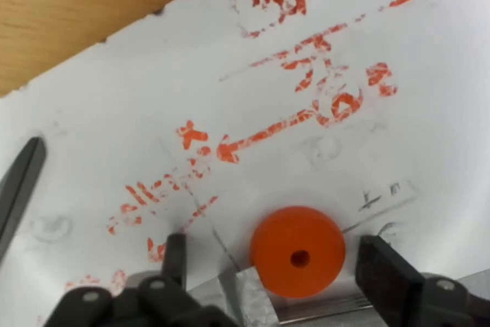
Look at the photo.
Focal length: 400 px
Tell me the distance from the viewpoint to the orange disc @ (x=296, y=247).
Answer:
about 15.4 cm
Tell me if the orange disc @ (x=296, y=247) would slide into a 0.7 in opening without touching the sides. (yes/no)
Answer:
no
